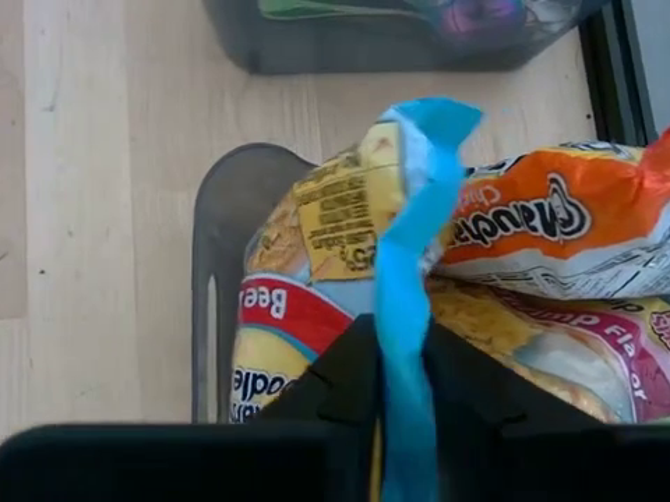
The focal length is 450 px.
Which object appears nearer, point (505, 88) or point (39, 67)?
point (39, 67)

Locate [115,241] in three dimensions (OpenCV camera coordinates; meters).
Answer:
(-0.105, -0.004, 0.217)

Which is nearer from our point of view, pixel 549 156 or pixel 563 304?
pixel 549 156

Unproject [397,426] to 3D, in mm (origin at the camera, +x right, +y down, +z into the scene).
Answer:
(12, 33, 84)

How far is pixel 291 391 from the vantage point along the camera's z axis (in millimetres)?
67

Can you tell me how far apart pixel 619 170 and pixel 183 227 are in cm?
18.6

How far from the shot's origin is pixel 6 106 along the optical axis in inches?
8.70

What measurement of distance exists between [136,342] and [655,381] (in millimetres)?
202

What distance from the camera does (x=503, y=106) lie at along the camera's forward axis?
25.7 cm

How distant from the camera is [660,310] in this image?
128 mm

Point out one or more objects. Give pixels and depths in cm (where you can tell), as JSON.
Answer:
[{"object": "grey bin", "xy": [224, 209]}, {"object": "yellow noodle packet", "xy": [334, 222], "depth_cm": 11.8}]

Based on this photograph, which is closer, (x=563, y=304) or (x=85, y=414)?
(x=563, y=304)

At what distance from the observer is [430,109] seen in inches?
4.47

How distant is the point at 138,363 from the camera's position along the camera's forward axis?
8.26 inches

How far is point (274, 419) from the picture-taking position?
0.058 m

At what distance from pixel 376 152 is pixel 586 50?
237mm

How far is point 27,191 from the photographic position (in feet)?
0.708

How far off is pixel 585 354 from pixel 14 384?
0.228 meters
